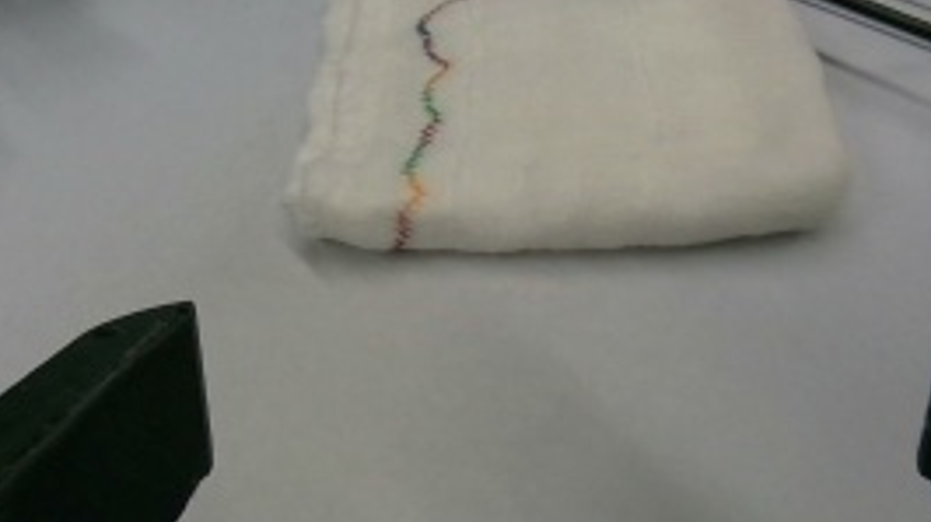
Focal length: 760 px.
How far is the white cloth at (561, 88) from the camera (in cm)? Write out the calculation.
True size ~ 14.3 cm
Edge pixels: (313, 106), (819, 70)
Apparent size = sqrt((819 - 313)**2 + (106 - 70)**2) = 507 px
Distance = focal length * true size / apparent size = 760 * 14.3 / 507 = 21.4 cm
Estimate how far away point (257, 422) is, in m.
0.179
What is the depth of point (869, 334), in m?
0.169
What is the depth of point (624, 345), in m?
0.177
